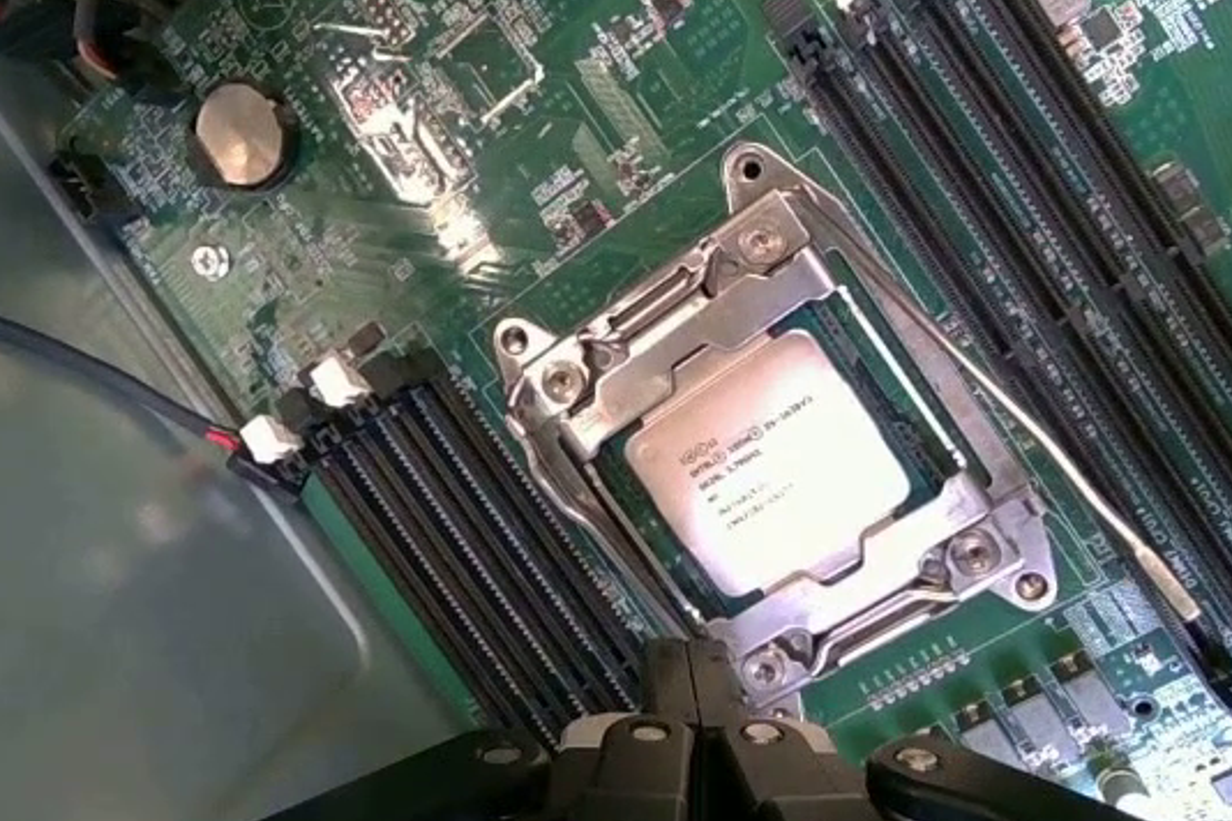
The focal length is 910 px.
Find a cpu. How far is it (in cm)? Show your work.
Pixel: (776, 460)
Edge pixels: (702, 379), (843, 567)
Size in pixels = √((843 − 702)² + (567 − 379)²) = 235 px
Real size ≈ 4.5 cm
Distance = focal length × real size ÷ size in pixels = 910 × 4.5 ÷ 235 = 17.4 cm
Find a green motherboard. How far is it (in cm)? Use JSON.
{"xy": [568, 68], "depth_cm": 17.2}
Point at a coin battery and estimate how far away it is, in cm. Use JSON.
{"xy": [243, 134], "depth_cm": 18.3}
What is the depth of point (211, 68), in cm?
18.8
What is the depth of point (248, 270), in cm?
19.5
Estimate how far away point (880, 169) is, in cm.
16.1
